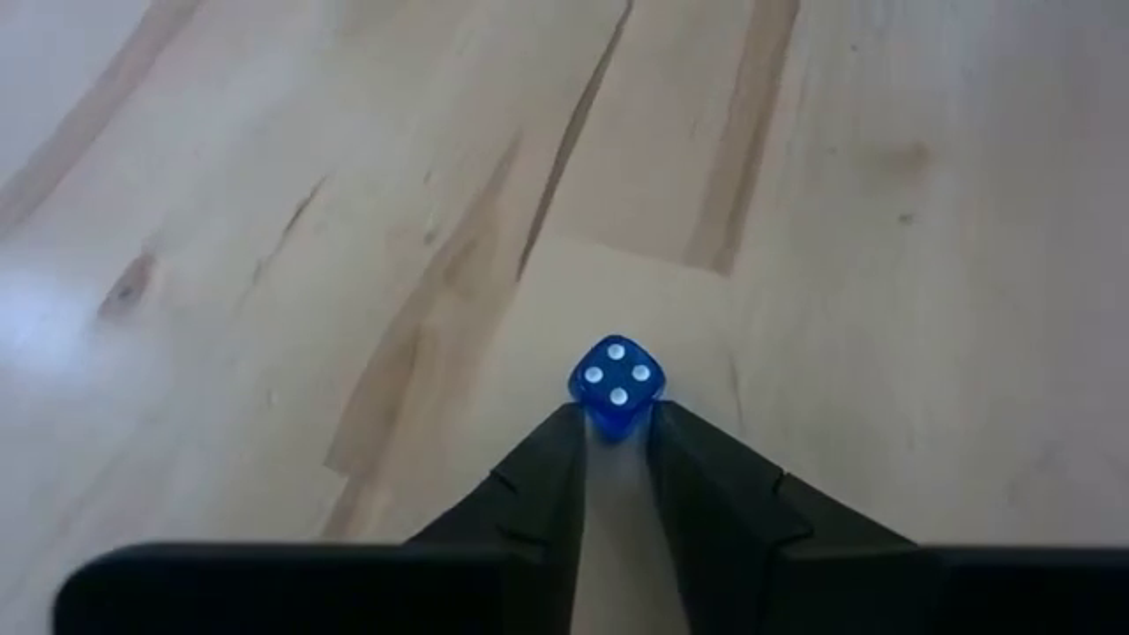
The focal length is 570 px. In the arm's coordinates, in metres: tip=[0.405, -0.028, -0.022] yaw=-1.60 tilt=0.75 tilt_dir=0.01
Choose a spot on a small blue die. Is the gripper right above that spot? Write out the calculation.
Small blue die: at (616, 383)
Going straight down, the gripper lands at: (622, 422)
Error right in the image ≈ -0.002 m
Error up in the image ≈ 0.004 m
Image right, in the arm's axes = (cos(yaw), sin(yaw)) = (cos(-1.60), sin(-1.60)) = (-0.029, -1.000)
Image up, in the arm's axes = (-sin(yaw), cos(yaw)) = (1.000, -0.029)
Move = error right * image right + error up * image up = -0.002 * (-0.029, -1.000) + 0.004 * (1.000, -0.029) = (0.004, 0.002) m
Goal = tip + move = (0.405, -0.028) + (0.004, 0.002) = (0.409, -0.026) m
Distance to move = sqrt(0.004^2 + 0.002^2) = 0.004 m
Lined up (within 0.02 m)? 0.004 < 0.02, so yes
